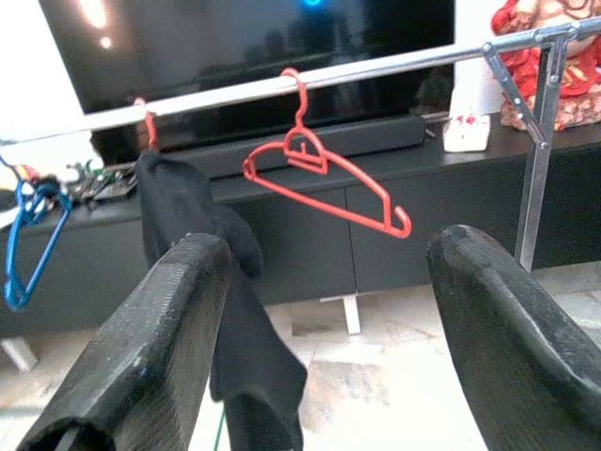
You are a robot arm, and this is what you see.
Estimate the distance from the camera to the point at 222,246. 3.8 in
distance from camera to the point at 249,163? 26.7 in
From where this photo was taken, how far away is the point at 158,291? 2.7 in
